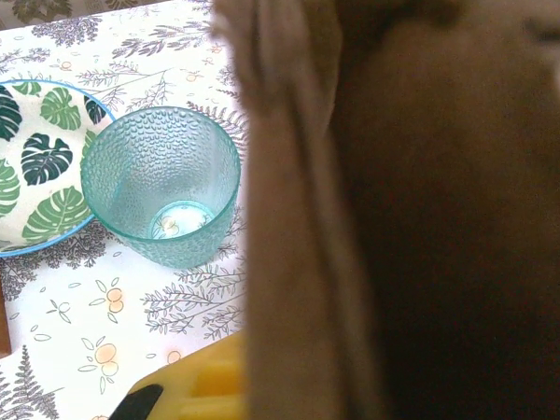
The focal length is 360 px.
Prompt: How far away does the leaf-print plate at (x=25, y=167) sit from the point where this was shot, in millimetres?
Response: 261

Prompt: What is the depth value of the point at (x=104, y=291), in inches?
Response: 9.7

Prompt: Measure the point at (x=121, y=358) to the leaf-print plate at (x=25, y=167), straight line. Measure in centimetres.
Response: 15.4

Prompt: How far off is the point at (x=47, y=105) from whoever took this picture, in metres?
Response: 0.248

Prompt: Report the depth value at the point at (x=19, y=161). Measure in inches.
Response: 10.2

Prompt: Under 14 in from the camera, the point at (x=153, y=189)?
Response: yes

